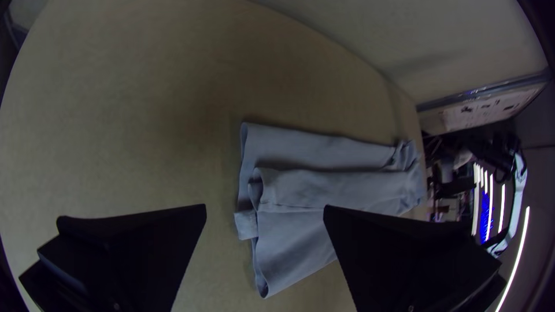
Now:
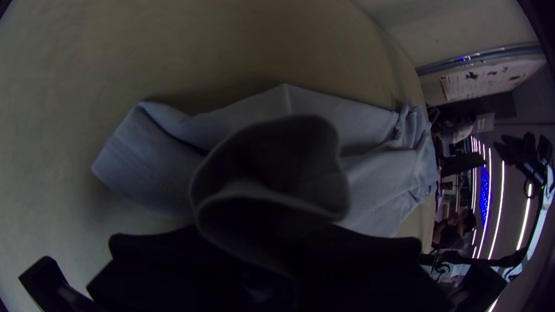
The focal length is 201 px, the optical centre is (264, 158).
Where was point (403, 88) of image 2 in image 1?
[401, 126]
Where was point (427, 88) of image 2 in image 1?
[427, 121]
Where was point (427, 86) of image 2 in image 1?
[427, 119]
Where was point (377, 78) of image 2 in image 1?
[381, 122]
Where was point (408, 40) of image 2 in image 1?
[409, 85]
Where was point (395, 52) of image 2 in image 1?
[397, 97]
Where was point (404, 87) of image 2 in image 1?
[402, 125]
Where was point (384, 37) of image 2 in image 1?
[390, 86]
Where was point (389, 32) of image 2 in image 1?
[394, 81]
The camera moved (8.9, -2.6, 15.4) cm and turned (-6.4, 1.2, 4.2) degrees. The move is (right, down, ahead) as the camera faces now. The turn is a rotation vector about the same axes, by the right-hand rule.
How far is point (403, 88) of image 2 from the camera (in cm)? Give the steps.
Match in image 1: (401, 126)
Lens distortion: too large to triangulate
Depth by eye ≈ 38.3 cm
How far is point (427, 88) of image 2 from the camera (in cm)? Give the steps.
Match in image 1: (427, 121)
Lens distortion: too large to triangulate
Depth by eye ≈ 87.3 cm
